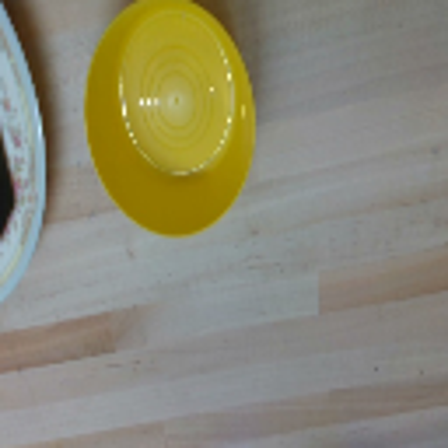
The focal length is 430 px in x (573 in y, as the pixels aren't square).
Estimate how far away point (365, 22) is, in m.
0.30
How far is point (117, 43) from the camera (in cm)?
30.1
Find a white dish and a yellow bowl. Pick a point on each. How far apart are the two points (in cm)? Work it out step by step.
White dish: at (22, 120), depth ≈ 32.4 cm
Yellow bowl: at (169, 110), depth ≈ 32.4 cm
Gap across the image ≈ 10.9 cm
Depth gap = 32.4 − 32.4 = 0.0 cm
Total distance = √(gap across the image² + depth gap²) = √(10.9² + 0.0²) = 10.9 cm
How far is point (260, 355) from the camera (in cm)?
39.7
